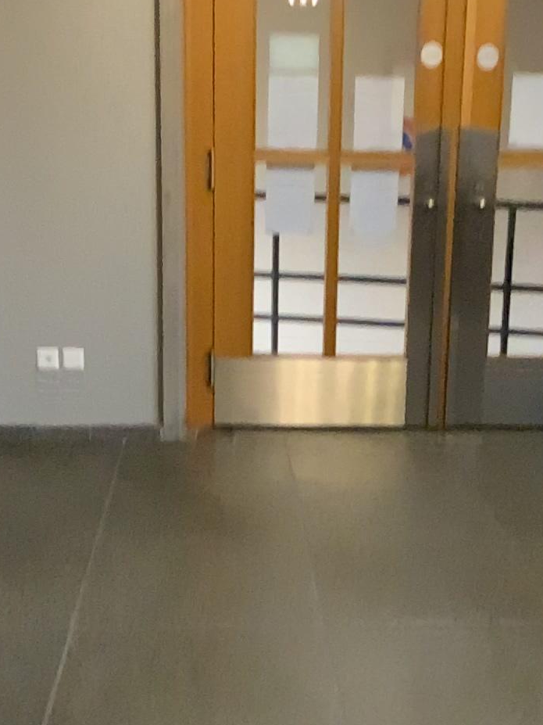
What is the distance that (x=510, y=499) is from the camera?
453 centimetres

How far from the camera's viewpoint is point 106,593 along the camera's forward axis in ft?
11.8

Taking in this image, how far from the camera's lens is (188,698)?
2.96 metres

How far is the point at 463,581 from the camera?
12.2ft

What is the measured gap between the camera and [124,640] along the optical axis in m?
3.27

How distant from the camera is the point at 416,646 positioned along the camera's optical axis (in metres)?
3.27

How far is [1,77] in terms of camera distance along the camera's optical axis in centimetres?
493

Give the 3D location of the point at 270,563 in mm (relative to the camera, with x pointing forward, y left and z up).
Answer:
(3827, 2, -623)

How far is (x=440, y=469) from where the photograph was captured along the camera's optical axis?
16.1 feet

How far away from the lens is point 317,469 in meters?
4.89
